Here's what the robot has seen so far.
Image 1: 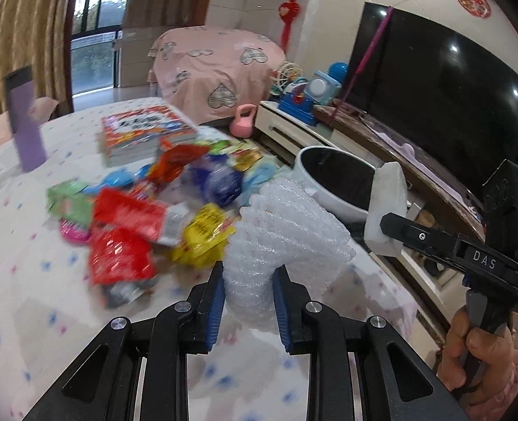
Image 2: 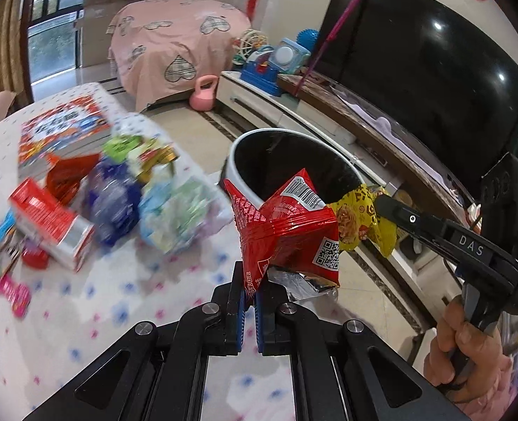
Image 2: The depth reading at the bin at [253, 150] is 12.7 inches.
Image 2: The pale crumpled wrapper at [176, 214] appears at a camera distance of 6.0 inches.
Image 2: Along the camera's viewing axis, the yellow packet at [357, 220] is 6.3 inches out.
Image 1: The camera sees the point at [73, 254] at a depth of 6.4 inches.
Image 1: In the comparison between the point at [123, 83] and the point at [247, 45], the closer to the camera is the point at [247, 45].
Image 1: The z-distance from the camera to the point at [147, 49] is 88.0 inches.
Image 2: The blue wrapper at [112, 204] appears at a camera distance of 6.1 inches.
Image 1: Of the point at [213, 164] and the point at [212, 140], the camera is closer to the point at [213, 164].
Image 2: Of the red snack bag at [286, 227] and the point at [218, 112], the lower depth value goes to the red snack bag at [286, 227].
